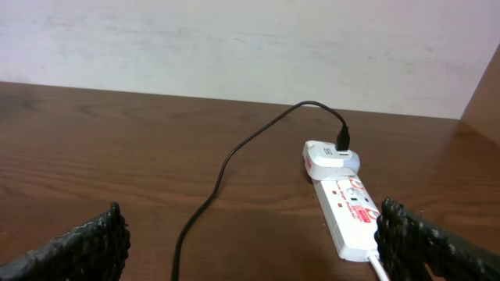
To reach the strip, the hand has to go right.
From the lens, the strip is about 304 millimeters away.
